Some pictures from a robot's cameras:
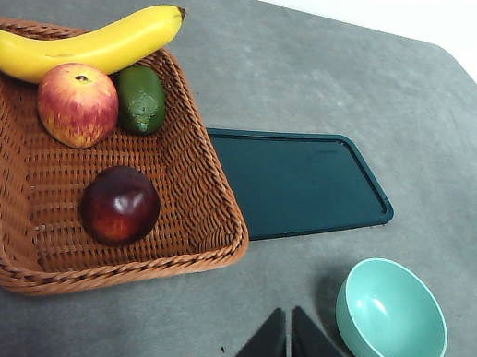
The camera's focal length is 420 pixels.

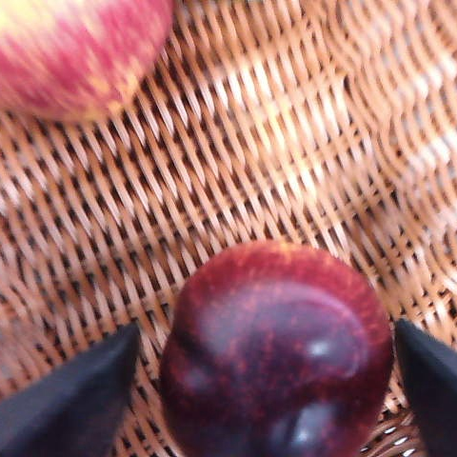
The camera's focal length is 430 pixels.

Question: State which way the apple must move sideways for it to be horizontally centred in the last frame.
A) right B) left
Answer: A

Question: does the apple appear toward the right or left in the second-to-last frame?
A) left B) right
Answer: A

